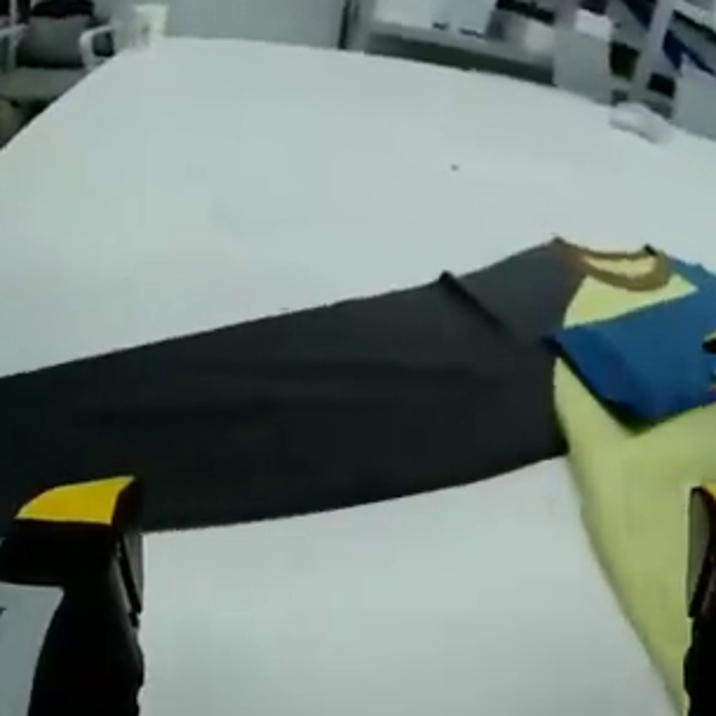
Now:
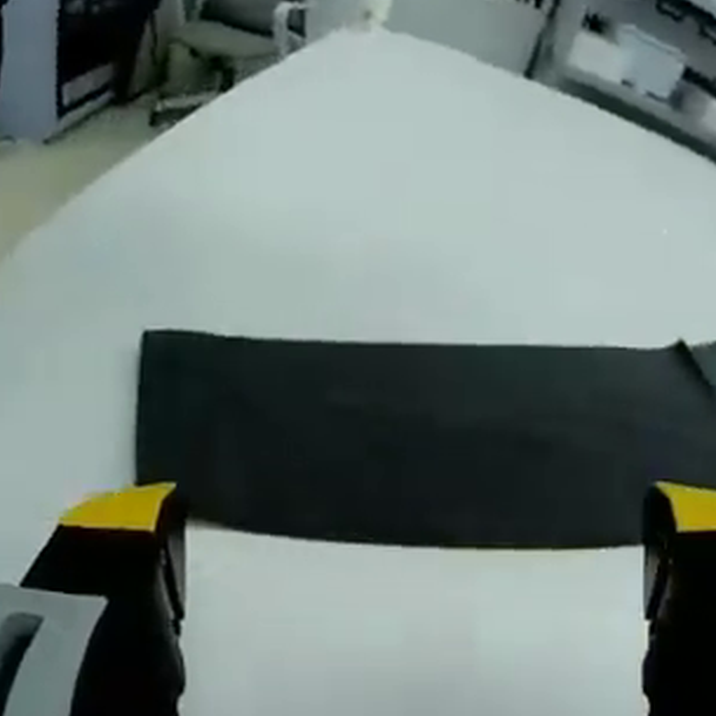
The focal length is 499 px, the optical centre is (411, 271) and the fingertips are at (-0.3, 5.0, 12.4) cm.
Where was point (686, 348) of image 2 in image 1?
[453, 279]
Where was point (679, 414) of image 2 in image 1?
[455, 347]
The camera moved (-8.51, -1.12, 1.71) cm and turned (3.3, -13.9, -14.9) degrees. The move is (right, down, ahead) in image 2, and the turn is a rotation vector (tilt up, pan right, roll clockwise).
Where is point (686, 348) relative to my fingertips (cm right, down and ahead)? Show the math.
In image 1: (453, 279)
Lens distortion: too large to triangulate
Estimated depth ≈ 30.5 cm
Right of the camera ≈ 19.1 cm
Down from the camera ≈ 5.3 cm
From the fingertips = (right, down, depth) - fingertips = (19.1, 5.3, 30.5) - (-0.3, 5.0, 12.4) = (19.4, 0.3, 18.1) cm
Between the fingers? no
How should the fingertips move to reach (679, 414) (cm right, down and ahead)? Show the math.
In image 1: (455, 347)
Lens distortion: too large to triangulate
Estimated depth ≈ 25.8 cm
Right of the camera ≈ 16.0 cm
Down from the camera ≈ 8.5 cm
From the fingertips = (right, down, depth) - fingertips = (16.0, 8.5, 25.8) - (-0.3, 5.0, 12.4) = (16.3, 3.5, 13.4) cm
Between the fingers? no
